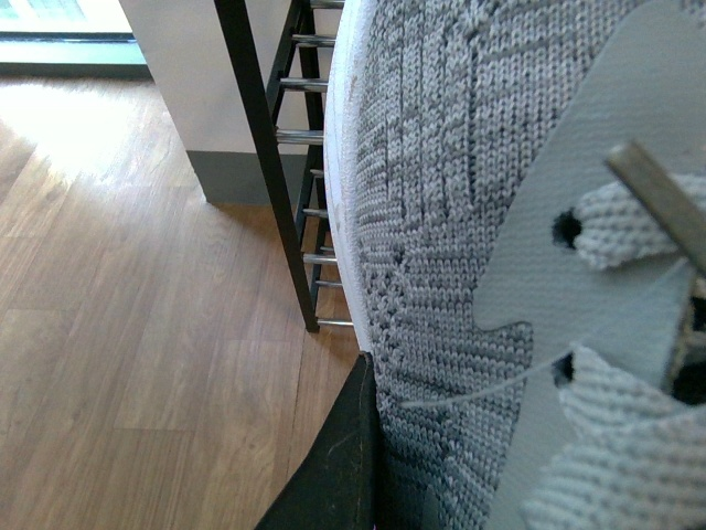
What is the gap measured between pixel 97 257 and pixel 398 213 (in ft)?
2.52

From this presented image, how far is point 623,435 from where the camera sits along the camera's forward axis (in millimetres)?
52

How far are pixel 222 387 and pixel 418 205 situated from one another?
573 millimetres

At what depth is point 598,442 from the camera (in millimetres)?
54

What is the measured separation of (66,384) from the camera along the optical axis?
1.968 feet

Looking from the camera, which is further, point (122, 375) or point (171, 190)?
point (171, 190)

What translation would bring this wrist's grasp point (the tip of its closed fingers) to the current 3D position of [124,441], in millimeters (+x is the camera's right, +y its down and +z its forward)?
(-301, 195, 455)

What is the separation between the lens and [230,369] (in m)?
0.60

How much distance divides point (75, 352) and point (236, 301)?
23.7 cm

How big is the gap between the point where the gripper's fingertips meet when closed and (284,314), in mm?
555

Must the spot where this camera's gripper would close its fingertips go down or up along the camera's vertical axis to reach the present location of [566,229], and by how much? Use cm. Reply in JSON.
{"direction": "up", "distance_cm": 2.7}

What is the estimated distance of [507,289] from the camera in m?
0.07

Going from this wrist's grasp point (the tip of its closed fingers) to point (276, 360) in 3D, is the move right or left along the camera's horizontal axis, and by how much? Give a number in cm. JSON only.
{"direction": "left", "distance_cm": 11.4}

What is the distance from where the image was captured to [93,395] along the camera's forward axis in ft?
1.93

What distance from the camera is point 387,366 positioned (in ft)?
0.27

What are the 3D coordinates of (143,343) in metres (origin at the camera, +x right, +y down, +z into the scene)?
(-0.299, 0.104, 0.628)

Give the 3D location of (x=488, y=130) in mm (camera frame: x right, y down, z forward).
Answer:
(20, -21, 65)

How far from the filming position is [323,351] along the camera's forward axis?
61.0 cm

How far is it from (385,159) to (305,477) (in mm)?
54

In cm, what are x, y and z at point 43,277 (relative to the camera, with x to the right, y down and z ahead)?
(-49.6, 1.0, 70.0)

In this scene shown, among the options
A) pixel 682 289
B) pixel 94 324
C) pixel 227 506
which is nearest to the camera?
pixel 682 289

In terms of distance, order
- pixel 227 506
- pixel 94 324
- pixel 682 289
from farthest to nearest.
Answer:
pixel 94 324 > pixel 227 506 > pixel 682 289

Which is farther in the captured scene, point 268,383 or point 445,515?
point 268,383

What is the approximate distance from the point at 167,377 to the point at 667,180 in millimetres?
639

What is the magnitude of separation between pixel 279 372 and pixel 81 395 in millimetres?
271

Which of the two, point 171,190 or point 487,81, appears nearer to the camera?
point 487,81

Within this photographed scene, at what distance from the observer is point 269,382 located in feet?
1.93
